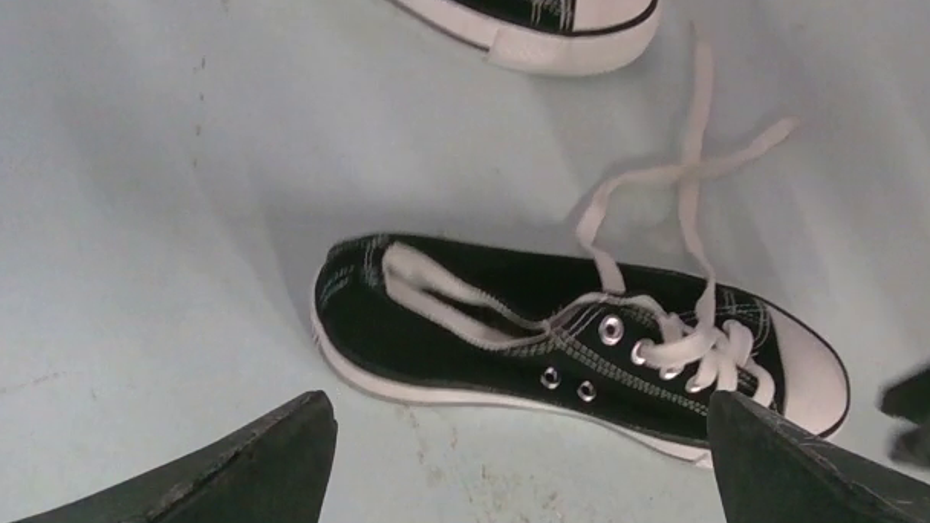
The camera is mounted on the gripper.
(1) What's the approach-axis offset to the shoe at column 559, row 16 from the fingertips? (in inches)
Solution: 9 inches
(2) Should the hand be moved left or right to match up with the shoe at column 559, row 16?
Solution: right
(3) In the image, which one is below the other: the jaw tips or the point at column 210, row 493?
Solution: the point at column 210, row 493
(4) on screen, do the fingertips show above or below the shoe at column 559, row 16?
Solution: below
